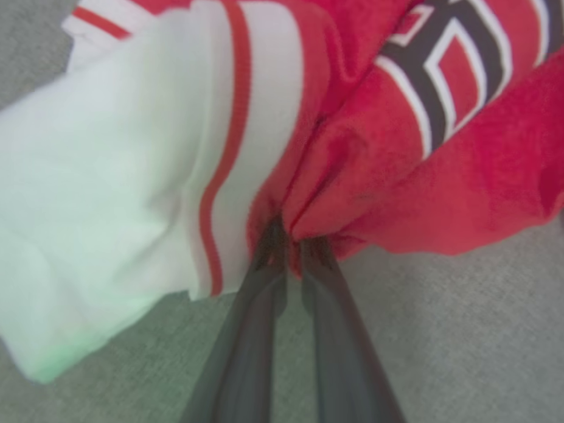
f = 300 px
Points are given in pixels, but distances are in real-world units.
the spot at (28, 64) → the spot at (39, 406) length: 11 cm.
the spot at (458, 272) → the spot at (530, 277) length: 3 cm.
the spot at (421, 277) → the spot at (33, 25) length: 15 cm.
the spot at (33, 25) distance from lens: 10 cm.
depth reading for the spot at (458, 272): 10 cm.
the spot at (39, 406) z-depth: 10 cm.
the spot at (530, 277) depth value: 10 cm.
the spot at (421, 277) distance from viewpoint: 10 cm.
